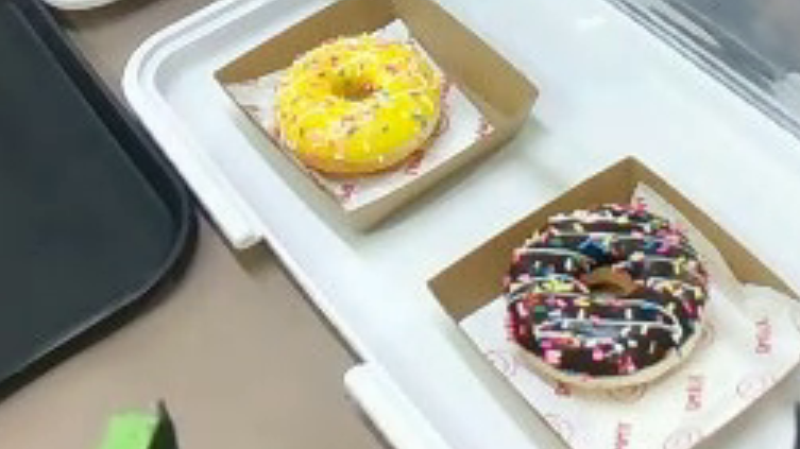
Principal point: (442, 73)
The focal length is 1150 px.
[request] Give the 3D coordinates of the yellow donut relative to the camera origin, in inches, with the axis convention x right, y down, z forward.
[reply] (-1.8, 0.5, 24.6)
